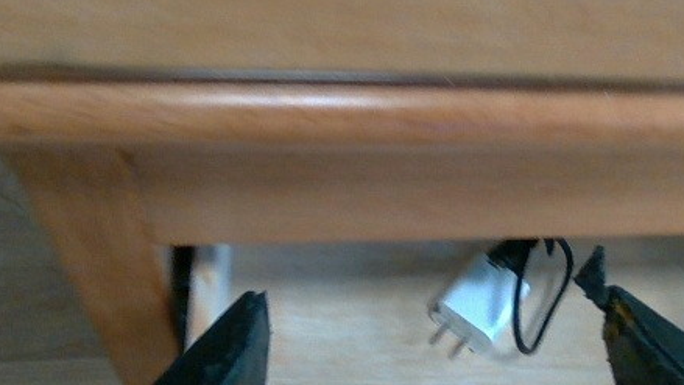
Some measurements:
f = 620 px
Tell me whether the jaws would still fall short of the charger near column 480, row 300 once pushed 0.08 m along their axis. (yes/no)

Yes

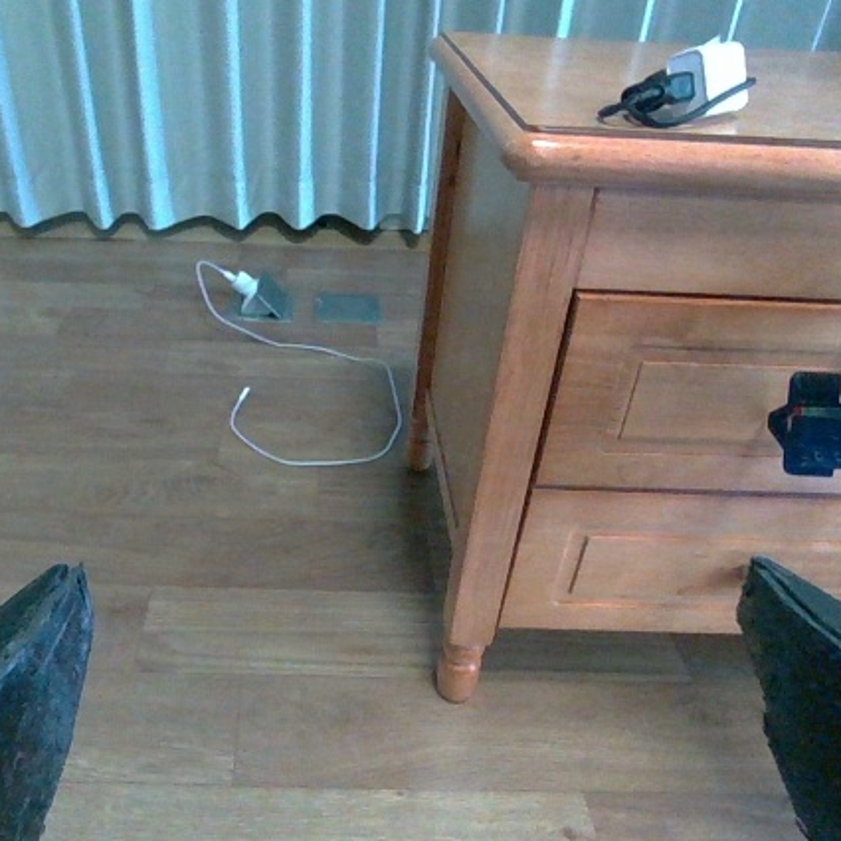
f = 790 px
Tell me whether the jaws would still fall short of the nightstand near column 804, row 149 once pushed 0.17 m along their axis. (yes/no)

Yes

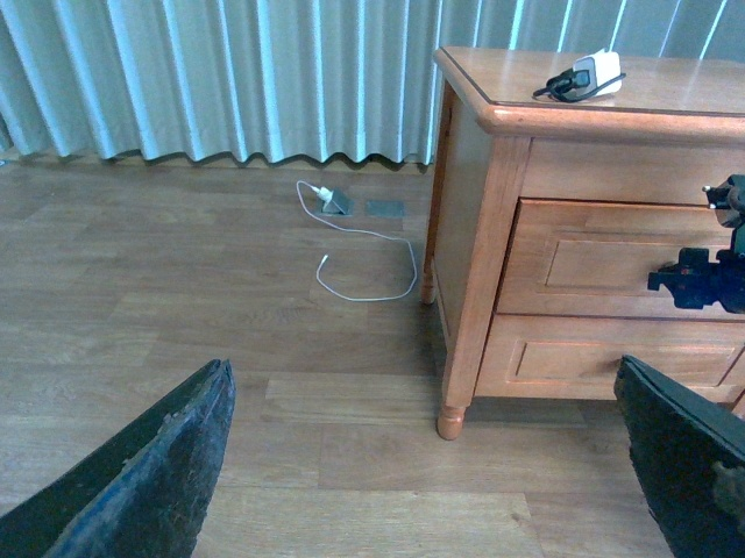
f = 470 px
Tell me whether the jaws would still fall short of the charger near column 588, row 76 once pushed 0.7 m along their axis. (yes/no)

No

